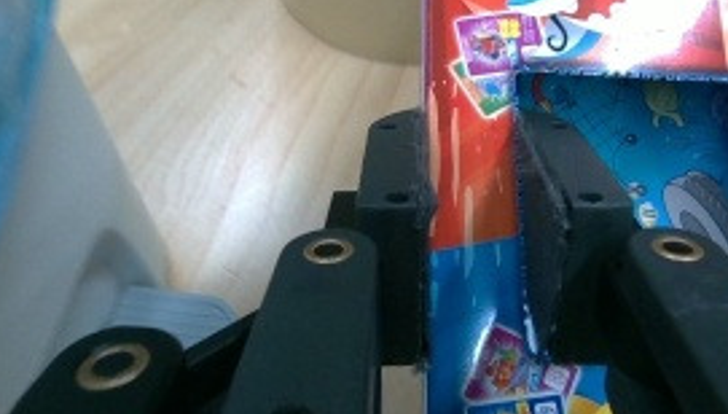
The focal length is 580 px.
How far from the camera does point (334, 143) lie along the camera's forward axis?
0.245 meters

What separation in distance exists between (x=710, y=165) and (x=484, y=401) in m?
0.079

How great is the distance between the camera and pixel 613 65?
3.44 inches

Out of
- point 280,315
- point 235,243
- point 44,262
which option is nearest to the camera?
point 280,315

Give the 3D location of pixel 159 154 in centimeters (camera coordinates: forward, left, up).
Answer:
(24.0, 8.0, 2.1)

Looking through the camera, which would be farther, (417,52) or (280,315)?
(417,52)

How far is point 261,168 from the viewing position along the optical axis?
23.8cm

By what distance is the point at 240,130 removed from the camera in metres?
0.247

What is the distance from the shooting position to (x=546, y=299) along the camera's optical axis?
7.8 centimetres

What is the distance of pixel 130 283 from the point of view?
0.586ft

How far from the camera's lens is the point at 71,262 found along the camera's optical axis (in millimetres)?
132

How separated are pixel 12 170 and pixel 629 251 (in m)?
0.091

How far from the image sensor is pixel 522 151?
8.6 cm

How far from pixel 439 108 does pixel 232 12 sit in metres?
0.222

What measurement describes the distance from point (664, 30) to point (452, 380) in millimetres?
64

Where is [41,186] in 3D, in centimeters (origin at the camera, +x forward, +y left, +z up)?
(11.7, 6.1, 0.4)

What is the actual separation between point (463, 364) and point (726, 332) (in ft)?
0.119

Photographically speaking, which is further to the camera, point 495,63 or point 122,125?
point 122,125

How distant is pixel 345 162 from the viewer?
24.0cm

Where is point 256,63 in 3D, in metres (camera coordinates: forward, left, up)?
(0.266, 0.048, 0.065)

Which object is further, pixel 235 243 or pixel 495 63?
pixel 235 243

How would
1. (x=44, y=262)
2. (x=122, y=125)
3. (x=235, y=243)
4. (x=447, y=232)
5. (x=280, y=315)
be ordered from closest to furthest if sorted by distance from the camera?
(x=280, y=315)
(x=447, y=232)
(x=44, y=262)
(x=235, y=243)
(x=122, y=125)

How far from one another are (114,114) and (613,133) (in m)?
0.203
